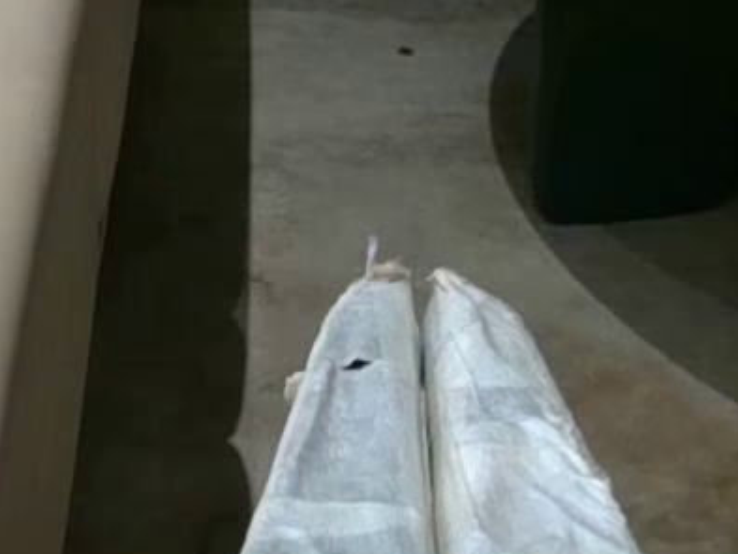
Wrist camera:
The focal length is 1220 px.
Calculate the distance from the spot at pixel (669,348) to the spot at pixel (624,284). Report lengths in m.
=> 0.093m.
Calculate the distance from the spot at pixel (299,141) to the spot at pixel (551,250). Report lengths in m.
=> 0.313m.
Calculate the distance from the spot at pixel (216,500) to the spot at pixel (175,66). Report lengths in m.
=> 0.682m.
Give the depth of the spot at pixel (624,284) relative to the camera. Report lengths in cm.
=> 123.6cm.
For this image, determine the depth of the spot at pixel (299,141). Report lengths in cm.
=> 137.9cm.
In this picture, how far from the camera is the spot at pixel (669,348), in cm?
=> 117.3cm.
